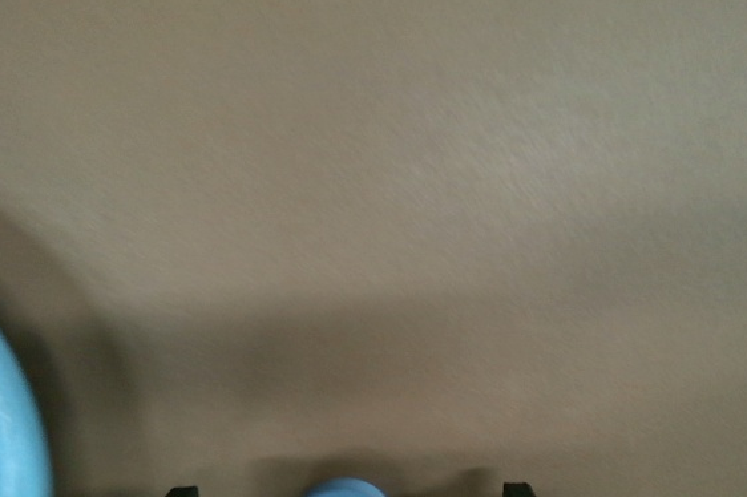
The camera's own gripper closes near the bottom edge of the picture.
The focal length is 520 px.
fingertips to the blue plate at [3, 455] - 4.1 inches
